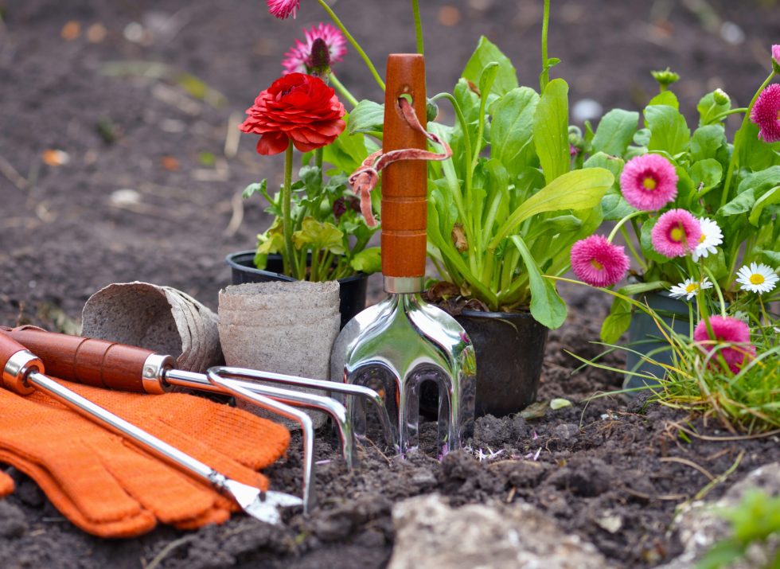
Q1. What's the grasp width for the tool shaft located at (405,173)?
A1. My estimate is 2.5 cm.

Q2. Measure the tool shaft located at (405,173) for me, longest side.
A2. My estimate is 13.1 cm.

